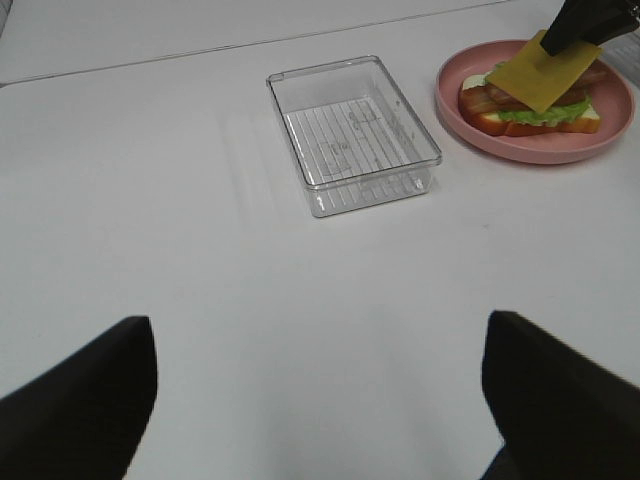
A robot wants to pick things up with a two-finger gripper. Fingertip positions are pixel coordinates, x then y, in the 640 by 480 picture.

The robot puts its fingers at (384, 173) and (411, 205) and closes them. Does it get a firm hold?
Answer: Yes

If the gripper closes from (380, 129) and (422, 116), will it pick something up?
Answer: Yes

